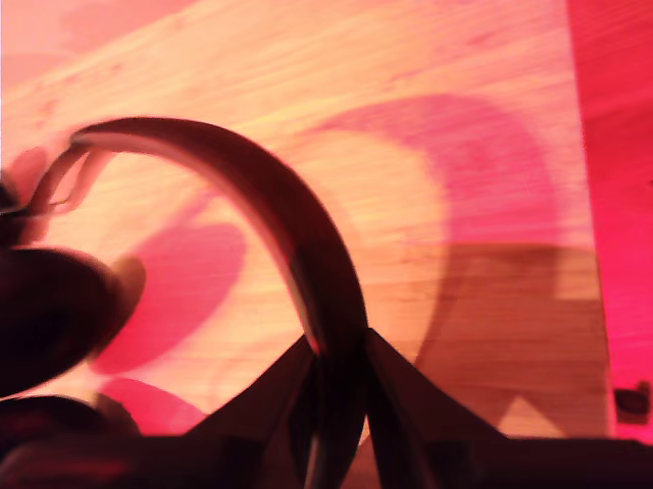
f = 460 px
**Question:** Tell me which of the point at 369,68 and the point at 519,432 sits nearer to the lens.
**Answer:** point at 519,432

**Question:** The point at 213,328 or the point at 297,378: which one is farther away from the camera?
**Answer:** point at 213,328

**Question:** Who is nearer to the camera, the point at 404,278 or the point at 189,63?
**Answer:** point at 404,278

**Question:** Give me the depth of the point at 335,445. (Unit: centimeters) Digits only.
**Answer:** 11.1

